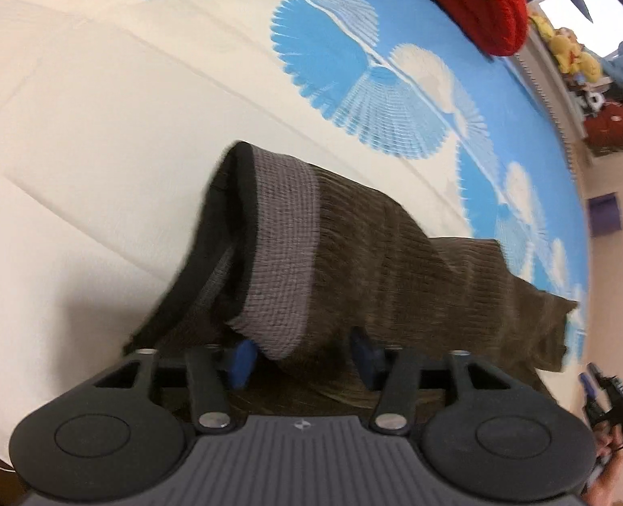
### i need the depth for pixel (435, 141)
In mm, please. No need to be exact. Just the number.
344

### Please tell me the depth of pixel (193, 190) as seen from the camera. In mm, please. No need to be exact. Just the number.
183

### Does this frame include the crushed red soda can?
no

